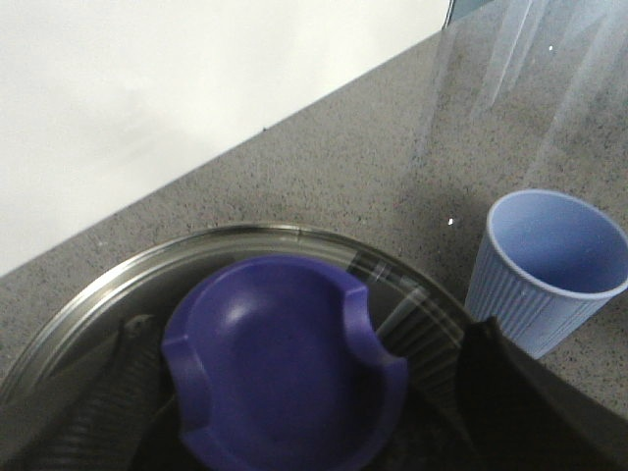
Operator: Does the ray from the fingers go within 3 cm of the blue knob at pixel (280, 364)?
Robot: yes
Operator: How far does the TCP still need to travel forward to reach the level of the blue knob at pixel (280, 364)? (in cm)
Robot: around 1.0 cm
